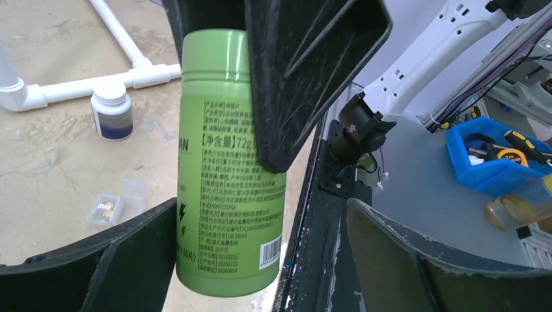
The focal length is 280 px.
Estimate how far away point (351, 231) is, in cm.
13.8
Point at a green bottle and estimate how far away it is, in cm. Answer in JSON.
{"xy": [230, 192], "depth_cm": 10.7}
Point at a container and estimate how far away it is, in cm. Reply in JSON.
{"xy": [110, 101], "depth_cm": 37.4}
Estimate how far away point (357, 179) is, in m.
0.562
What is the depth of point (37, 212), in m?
0.341
